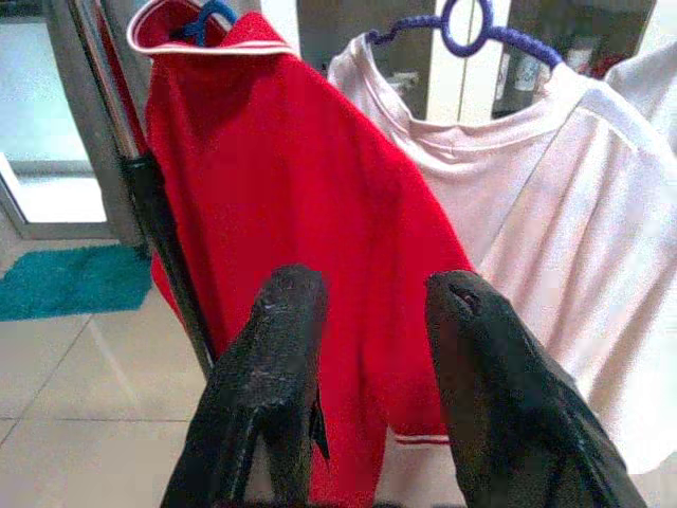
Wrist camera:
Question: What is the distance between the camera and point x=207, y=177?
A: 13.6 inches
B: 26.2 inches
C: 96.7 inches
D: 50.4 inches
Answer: A

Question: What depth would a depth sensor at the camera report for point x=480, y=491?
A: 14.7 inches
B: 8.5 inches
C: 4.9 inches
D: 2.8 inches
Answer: D

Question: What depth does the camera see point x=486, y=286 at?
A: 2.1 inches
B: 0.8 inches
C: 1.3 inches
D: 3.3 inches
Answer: D

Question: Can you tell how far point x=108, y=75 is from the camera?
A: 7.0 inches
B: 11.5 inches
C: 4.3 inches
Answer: B

